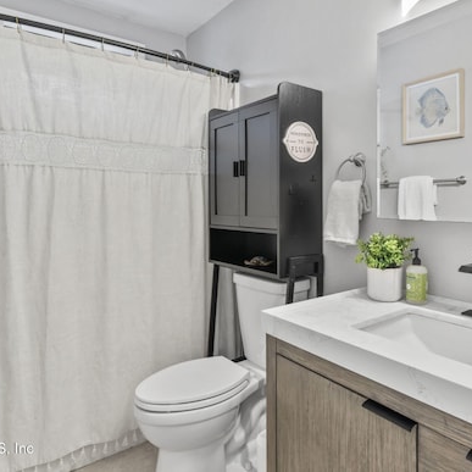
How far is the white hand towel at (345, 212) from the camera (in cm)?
162.0
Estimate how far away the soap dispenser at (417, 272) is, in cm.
135.4
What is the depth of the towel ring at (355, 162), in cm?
165.1
